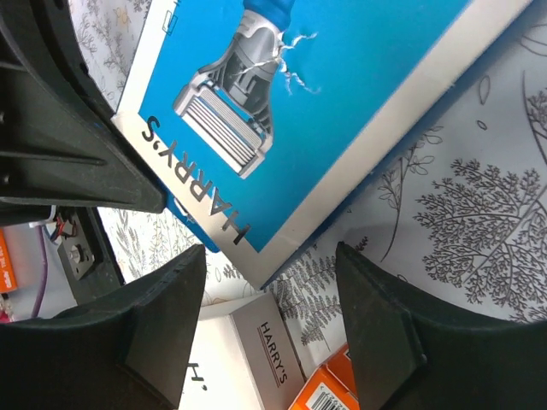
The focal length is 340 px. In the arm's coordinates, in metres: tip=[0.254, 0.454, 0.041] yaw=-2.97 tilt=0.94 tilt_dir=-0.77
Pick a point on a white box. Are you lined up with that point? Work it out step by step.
White box: at (244, 367)
Spot straight below the gripper: (270, 251)
Gap right in the image ≈ -0.010 m
Gap up in the image ≈ -0.056 m
Image right, in the arm's axes = (cos(yaw), sin(yaw)) = (cos(-2.97), sin(-2.97)) = (-0.985, -0.171)
Image up, in the arm's axes = (-sin(yaw), cos(yaw)) = (0.171, -0.985)
Move = gap right × image right + gap up × image up = -0.010 × (-0.985, -0.171) + (-0.056) × (0.171, -0.985) = (0.000, 0.057) m
Target = tip + move = (0.254, 0.454) + (0.000, 0.057) = (0.254, 0.511) m
Length of the move = √(0.000² + 0.057²) = 0.057 m
Lined up (within 0.02 m)? 0.057 ≥ 0.02, so no
